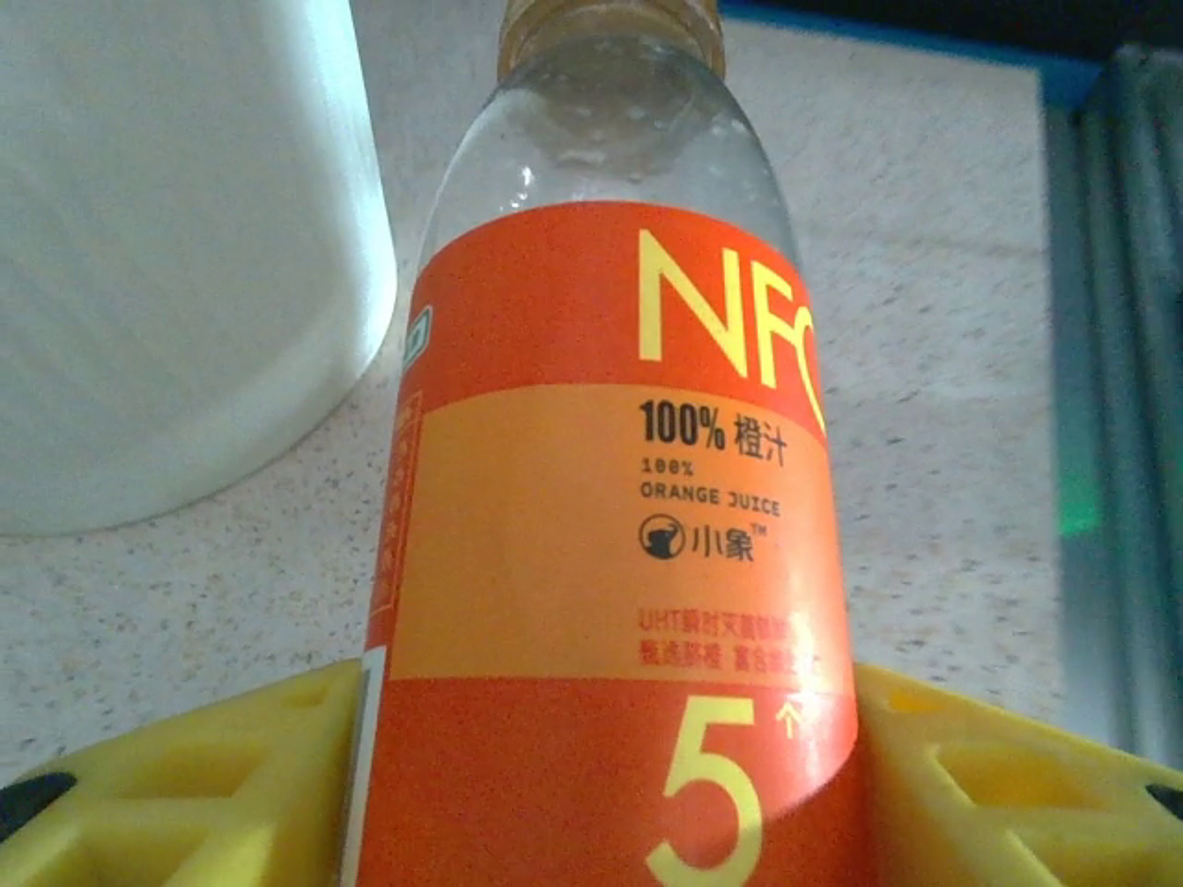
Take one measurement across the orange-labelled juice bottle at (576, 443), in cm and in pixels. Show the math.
Physical span ~ 5.3 cm
Endpoints: (394, 443), (827, 443)
Span in the image = 827 - 394 = 433 px
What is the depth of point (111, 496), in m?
0.232
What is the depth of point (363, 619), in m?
0.233
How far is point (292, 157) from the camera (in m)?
0.185
